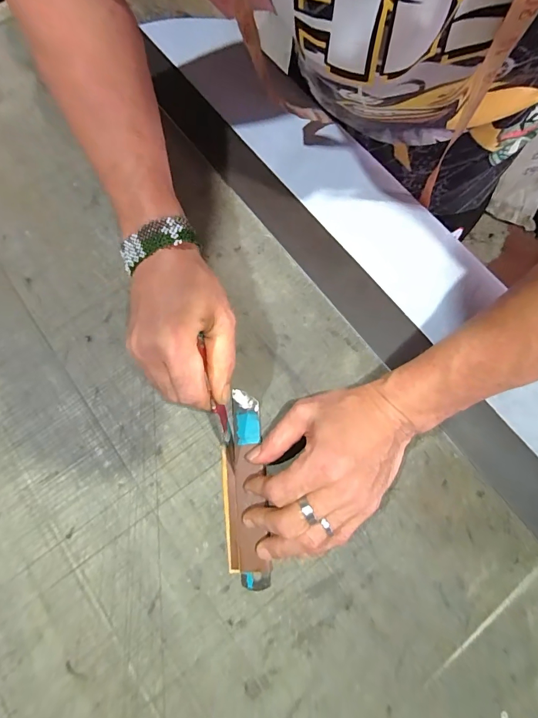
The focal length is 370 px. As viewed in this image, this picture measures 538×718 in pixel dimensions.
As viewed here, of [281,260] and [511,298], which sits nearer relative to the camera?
[511,298]

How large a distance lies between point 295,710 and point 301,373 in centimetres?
25.7

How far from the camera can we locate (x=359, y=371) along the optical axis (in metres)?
0.343

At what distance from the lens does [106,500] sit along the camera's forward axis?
31.7 centimetres

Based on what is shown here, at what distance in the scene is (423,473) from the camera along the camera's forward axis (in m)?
0.319

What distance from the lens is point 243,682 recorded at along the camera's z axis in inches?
11.05

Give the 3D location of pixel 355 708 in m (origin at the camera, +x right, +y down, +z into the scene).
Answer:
(0.064, 0.258, 0.274)

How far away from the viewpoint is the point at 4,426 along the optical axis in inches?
13.19

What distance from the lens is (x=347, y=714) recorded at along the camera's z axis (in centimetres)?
27.3

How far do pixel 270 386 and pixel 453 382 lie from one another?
152mm

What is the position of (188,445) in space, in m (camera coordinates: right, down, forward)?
(-0.072, 0.076, 0.328)

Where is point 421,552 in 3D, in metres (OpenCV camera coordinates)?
(0.124, 0.157, 0.300)

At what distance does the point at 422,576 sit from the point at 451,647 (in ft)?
0.169

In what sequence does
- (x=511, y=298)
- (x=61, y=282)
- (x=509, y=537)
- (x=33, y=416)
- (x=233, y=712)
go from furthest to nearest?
(x=61, y=282) → (x=33, y=416) → (x=509, y=537) → (x=233, y=712) → (x=511, y=298)

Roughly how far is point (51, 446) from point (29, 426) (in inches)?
1.16

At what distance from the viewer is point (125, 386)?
343mm

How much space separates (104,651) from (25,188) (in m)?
0.451

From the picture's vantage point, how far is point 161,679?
0.281 meters

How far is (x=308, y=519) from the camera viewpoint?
0.850 ft

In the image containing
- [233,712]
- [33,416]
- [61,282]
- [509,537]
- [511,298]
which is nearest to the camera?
[511,298]

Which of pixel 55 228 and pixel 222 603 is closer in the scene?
pixel 222 603

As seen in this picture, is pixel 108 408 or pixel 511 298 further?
pixel 108 408

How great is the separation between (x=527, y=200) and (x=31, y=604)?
5.269 feet
